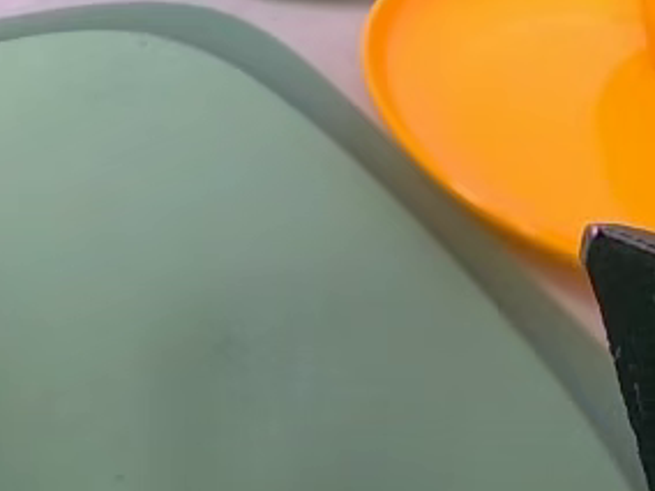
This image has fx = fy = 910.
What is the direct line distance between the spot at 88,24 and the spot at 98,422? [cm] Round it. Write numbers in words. Eighteen centimetres
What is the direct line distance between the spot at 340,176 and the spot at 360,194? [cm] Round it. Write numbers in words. One centimetre
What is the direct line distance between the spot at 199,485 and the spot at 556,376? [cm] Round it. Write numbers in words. Nine centimetres
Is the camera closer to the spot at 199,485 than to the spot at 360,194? Yes
